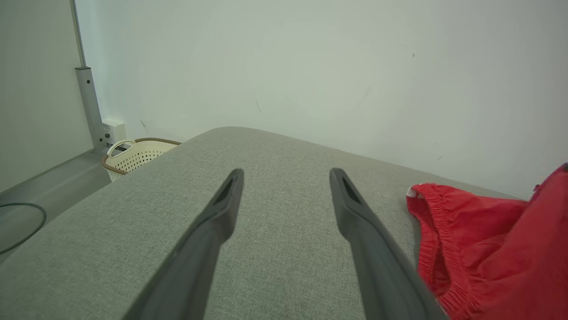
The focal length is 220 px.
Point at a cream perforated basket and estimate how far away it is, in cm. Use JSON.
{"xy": [148, 148], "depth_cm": 78.6}
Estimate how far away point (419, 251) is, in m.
0.24
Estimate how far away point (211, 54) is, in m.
0.64
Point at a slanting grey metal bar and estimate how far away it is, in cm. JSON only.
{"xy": [83, 70], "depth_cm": 66.9}
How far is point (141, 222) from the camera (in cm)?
23.5
